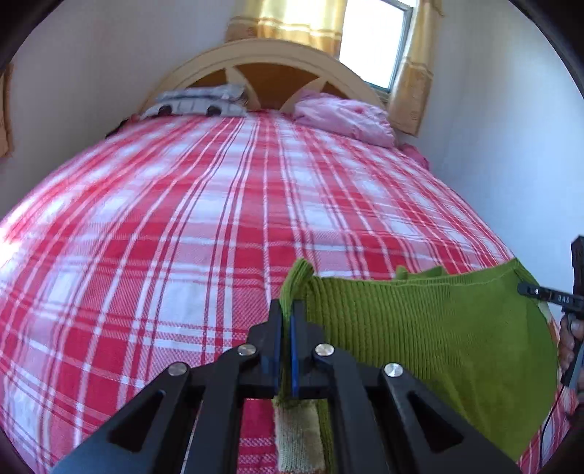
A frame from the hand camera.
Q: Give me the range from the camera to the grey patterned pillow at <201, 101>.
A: 37.7 in.
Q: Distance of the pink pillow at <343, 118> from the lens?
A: 39.4 in.
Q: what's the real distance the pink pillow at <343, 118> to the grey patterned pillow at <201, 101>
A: 30.4 in.
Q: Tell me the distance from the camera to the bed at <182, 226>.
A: 10.3 in.
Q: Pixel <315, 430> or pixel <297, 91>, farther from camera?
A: Pixel <297, 91>.
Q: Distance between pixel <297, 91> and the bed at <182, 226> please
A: 55.8 in.
